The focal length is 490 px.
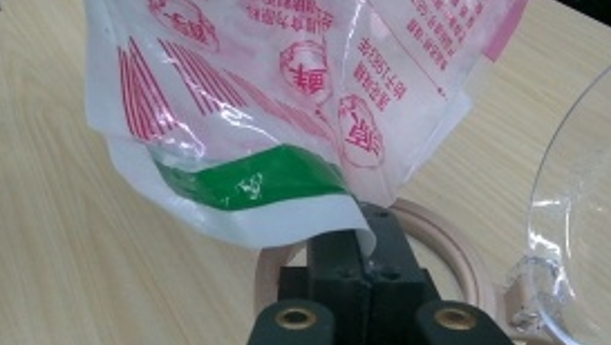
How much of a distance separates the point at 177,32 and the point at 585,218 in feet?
0.42

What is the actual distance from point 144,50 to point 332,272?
2.21 inches

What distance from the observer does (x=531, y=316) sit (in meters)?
0.15

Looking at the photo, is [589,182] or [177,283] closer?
[589,182]

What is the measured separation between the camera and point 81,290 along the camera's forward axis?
25.1cm

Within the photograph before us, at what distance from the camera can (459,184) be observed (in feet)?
1.07

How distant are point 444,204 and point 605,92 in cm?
18.1

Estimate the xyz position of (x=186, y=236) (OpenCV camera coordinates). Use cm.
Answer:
(-6.9, 3.7, 28.2)

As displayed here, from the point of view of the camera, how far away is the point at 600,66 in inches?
17.97

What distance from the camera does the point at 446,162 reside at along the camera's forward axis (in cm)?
34.3

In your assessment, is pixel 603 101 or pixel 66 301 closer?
pixel 603 101

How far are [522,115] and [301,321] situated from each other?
0.37 meters

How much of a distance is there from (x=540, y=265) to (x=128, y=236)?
0.718ft

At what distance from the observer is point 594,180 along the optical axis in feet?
0.48

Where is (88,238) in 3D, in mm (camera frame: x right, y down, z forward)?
(-124, 38, 276)

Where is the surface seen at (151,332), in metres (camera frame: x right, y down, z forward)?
(-0.077, 0.080, 0.236)

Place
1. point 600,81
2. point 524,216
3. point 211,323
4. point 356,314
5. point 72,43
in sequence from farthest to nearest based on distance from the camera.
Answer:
point 72,43 > point 524,216 > point 211,323 > point 600,81 > point 356,314

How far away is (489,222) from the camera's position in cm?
30.4

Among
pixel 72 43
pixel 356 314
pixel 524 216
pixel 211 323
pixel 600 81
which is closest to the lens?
pixel 356 314

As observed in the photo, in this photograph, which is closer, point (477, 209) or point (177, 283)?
point (177, 283)

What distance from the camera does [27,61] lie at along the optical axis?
1.318ft

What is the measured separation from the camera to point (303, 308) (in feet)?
0.25

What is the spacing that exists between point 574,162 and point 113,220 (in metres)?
0.24
